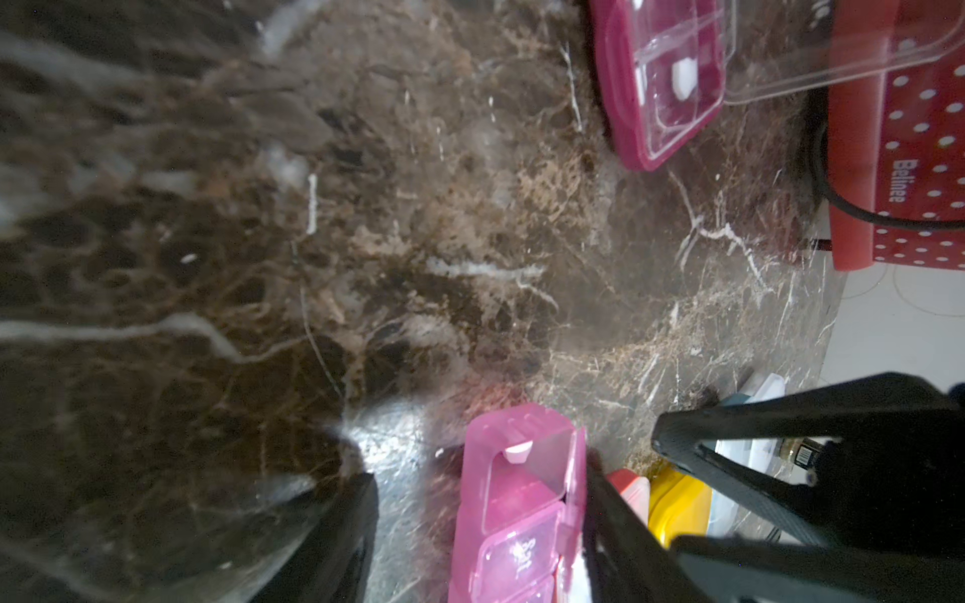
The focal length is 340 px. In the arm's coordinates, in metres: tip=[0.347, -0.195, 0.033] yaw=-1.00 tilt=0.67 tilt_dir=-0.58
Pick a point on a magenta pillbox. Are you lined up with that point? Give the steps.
Magenta pillbox: at (664, 79)
Spot straight below the gripper: (463, 477)
Offset right in the picture ≈ 0.099 m
Offset up in the picture ≈ 0.121 m
Picture right, in the arm's axes = (cos(yaw), sin(yaw)) = (cos(-1.00), sin(-1.00)) = (0.540, -0.841)
Picture up, in the arm's axes = (-sin(yaw), cos(yaw)) = (0.841, 0.540)
Move = offset right × picture right + offset up × picture up = 0.099 × (0.540, -0.841) + 0.121 × (0.841, 0.540) = (0.155, -0.018) m
Target = tip + move = (0.347, -0.195) + (0.155, -0.018) = (0.502, -0.213) m
Length of the move = √(0.155² + (-0.018)²) = 0.156 m
Lined up (within 0.02 m)? 0.156 ≥ 0.02, so no
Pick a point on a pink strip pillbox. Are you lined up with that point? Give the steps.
Pink strip pillbox: at (516, 501)
Spot straight below the gripper: (463, 477)
Offset right in the picture ≈ 0.016 m
Offset up in the picture ≈ -0.012 m
Picture right, in the arm's axes = (cos(yaw), sin(yaw)) = (cos(-1.00), sin(-1.00)) = (0.540, -0.841)
Picture up, in the arm's axes = (-sin(yaw), cos(yaw)) = (0.841, 0.540)
Move = offset right × picture right + offset up × picture up = 0.016 × (0.540, -0.841) + (-0.012) × (0.841, 0.540) = (-0.001, -0.020) m
Target = tip + move = (0.347, -0.195) + (-0.001, -0.020) = (0.346, -0.215) m
Length of the move = √((-0.001)² + (-0.020)²) = 0.02002 m
Lined up (within 0.02 m)? 0.02002 ≥ 0.02, so no
